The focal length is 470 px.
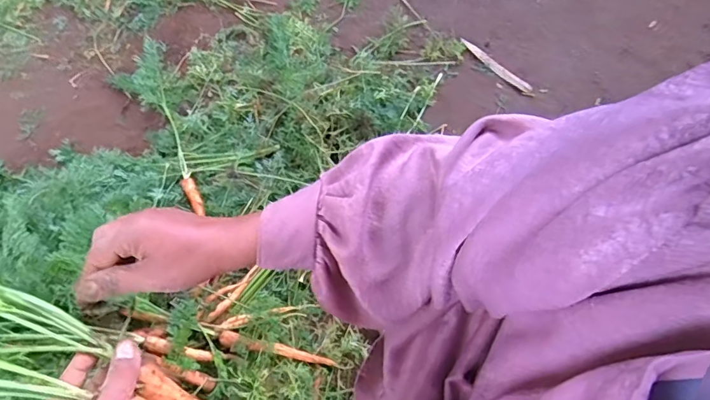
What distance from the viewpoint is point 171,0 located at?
3.601ft

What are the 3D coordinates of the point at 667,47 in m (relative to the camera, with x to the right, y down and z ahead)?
(0.694, -0.339, 1.038)

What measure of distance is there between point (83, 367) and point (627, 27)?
1203 mm

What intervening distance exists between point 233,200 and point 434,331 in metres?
0.489

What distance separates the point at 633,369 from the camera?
0.659 ft

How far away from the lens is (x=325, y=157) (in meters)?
0.860

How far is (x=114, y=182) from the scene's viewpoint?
0.824 metres

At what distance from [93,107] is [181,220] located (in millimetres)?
771

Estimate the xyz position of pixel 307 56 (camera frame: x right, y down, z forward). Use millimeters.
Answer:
(-103, -312, 1016)

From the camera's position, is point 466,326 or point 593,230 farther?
point 466,326

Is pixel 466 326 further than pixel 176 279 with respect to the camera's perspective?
Yes

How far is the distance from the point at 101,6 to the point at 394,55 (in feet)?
2.300

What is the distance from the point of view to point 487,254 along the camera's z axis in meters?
0.297

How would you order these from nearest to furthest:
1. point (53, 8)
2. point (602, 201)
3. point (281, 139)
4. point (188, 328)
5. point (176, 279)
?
1. point (602, 201)
2. point (176, 279)
3. point (188, 328)
4. point (281, 139)
5. point (53, 8)

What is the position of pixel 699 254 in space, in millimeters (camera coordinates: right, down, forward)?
(140, 22, 190)

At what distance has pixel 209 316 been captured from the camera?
0.752 m

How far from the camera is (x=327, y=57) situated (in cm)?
102.1

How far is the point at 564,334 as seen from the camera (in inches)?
10.64

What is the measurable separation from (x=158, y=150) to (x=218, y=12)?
398mm

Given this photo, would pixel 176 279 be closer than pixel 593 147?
No

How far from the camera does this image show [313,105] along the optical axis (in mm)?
852

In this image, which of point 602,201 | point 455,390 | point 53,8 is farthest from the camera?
point 53,8

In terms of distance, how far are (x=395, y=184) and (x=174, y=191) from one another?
58.1 centimetres
